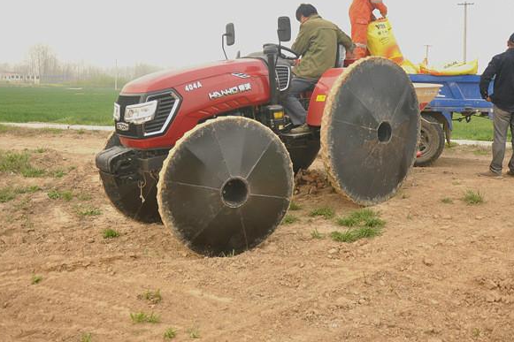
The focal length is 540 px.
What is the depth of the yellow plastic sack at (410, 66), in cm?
935.9
